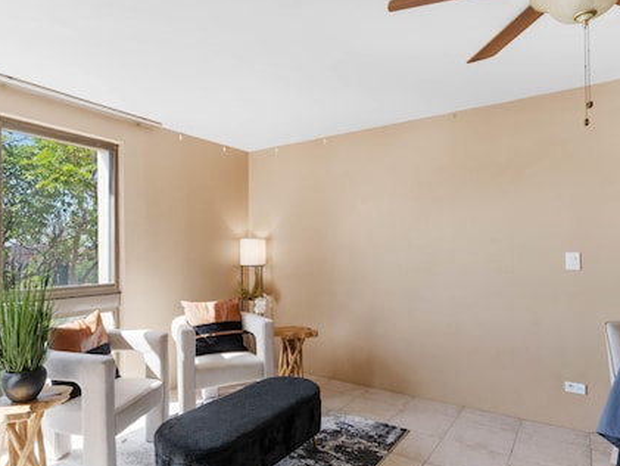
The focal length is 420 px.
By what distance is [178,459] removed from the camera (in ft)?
6.10

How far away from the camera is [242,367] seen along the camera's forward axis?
3071 millimetres

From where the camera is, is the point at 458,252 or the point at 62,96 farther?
the point at 458,252

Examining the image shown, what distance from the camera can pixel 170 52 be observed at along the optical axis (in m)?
2.24

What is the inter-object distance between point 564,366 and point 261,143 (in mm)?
3151

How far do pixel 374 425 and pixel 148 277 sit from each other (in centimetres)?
211

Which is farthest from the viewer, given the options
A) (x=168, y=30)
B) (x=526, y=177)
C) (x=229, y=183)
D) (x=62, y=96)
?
(x=229, y=183)

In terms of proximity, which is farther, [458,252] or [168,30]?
[458,252]

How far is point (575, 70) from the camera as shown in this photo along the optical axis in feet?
9.27

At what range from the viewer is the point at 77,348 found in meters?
2.46

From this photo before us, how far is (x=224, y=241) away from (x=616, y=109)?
11.0 ft

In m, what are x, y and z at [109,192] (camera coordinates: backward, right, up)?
(-3.33, -1.66, 0.34)

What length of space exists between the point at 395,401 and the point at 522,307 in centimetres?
123

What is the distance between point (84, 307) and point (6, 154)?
3.96 feet

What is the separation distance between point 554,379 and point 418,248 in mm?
1294

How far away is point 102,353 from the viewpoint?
103 inches

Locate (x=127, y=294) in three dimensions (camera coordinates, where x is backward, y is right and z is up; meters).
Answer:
(-3.36, -1.50, -0.50)

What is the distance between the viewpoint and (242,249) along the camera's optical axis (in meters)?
4.39

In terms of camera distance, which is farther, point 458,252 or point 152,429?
point 458,252

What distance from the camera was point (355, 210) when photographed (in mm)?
4029

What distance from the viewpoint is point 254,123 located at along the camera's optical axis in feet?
11.9

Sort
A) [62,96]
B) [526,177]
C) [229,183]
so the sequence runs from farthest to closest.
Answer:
1. [229,183]
2. [526,177]
3. [62,96]

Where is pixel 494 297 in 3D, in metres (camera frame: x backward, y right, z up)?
(-3.45, 1.39, -0.48)
